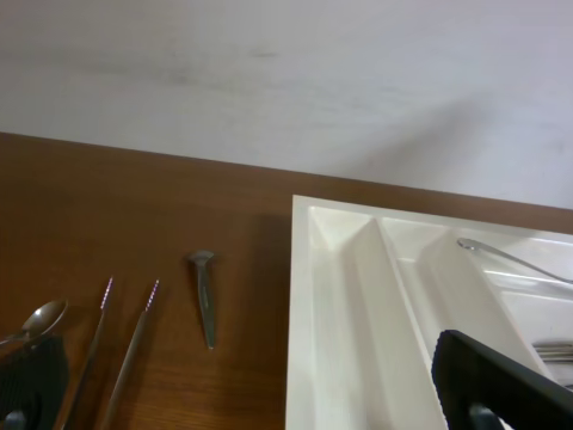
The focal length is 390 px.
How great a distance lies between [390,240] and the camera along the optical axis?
0.44m

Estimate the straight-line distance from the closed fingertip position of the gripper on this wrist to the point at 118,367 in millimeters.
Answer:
218

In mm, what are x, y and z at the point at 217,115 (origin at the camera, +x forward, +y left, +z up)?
(582, 105, 151)

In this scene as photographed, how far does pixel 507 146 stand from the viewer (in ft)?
1.99

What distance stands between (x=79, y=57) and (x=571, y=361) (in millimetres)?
675

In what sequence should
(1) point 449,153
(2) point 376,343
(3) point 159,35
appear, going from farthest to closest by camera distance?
(1) point 449,153 > (3) point 159,35 > (2) point 376,343

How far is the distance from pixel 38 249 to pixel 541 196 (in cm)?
71.0

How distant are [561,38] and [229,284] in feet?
1.76

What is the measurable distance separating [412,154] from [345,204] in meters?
0.23

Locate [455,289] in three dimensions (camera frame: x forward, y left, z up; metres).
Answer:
(0.385, -0.161, -0.072)

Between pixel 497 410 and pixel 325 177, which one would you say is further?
pixel 325 177

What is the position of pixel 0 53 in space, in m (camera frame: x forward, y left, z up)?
(0.535, 0.423, 0.240)

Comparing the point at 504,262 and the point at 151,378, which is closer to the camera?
the point at 151,378

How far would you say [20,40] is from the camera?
526mm

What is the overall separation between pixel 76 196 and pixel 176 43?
0.828 feet

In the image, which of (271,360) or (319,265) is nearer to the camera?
(271,360)

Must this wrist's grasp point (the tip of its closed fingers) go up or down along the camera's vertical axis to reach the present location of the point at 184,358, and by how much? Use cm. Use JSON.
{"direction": "down", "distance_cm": 7.3}

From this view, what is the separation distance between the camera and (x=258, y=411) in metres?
0.26

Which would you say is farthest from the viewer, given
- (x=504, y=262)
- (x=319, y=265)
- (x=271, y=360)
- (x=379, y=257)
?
(x=504, y=262)

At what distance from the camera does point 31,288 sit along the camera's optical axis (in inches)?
12.41

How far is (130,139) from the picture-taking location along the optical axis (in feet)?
1.96

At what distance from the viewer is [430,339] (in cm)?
34.3

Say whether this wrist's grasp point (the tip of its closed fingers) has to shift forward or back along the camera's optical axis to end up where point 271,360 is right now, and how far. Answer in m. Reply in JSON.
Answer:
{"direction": "forward", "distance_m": 0.201}

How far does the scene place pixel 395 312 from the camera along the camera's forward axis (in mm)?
321

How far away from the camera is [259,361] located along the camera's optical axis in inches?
11.52

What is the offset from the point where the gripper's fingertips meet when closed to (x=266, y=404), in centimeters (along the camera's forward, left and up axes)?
(16.8, 0.5, -9.5)

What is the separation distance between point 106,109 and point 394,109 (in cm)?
43.3
